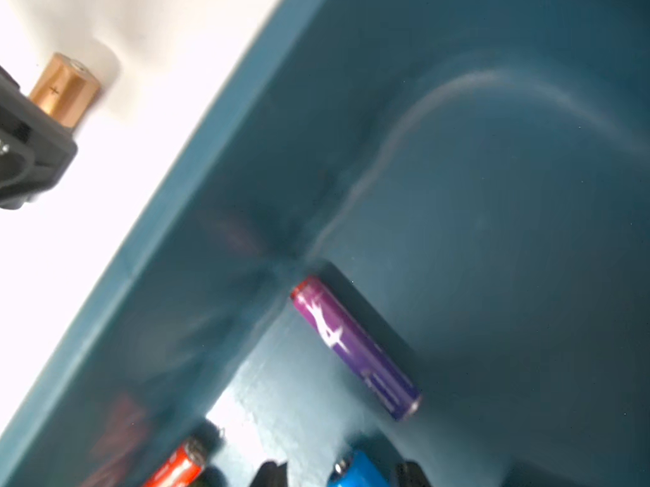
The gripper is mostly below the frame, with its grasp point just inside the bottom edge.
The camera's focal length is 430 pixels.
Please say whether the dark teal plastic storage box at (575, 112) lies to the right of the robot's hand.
yes
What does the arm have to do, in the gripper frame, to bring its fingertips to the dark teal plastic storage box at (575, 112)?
right 0.062 metres / up 0.067 metres / forward 0.051 metres
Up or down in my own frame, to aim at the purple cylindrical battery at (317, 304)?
up
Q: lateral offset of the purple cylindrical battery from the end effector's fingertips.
left 0.004 metres
